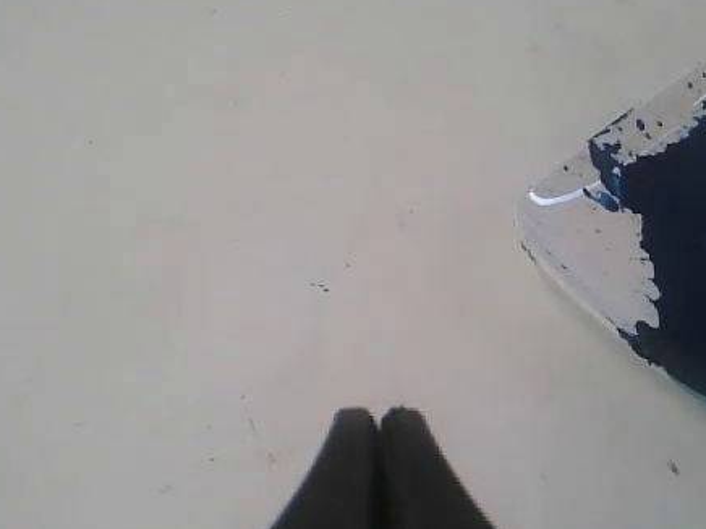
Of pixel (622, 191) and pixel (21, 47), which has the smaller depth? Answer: Pixel (622, 191)
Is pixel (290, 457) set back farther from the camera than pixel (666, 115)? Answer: No
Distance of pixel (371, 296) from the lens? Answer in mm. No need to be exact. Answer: Around 312 millimetres
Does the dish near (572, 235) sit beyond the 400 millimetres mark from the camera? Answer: No
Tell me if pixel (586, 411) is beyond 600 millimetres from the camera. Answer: No
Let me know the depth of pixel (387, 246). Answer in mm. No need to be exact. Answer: Around 331 millimetres
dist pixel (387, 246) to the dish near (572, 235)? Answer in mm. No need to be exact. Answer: Around 74 millimetres
